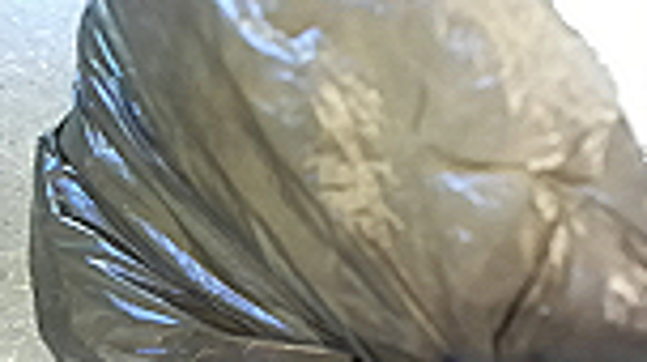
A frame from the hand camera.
### Given 20 centimeters, is point <393, 274> nearer the camera than that?
Yes

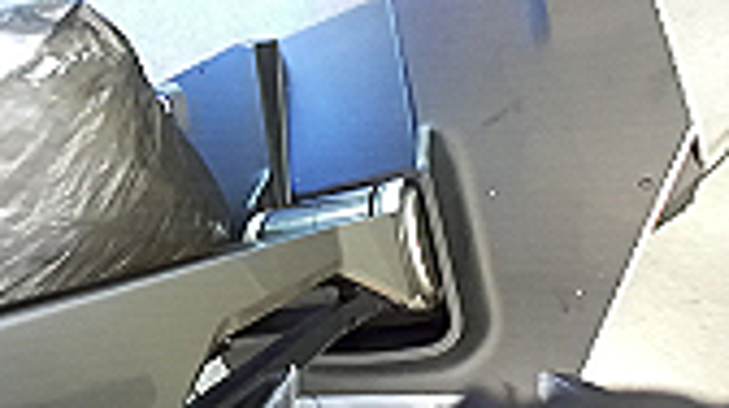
### Given 40 centimeters, is point <318, 258> nearer the camera than that?
Yes

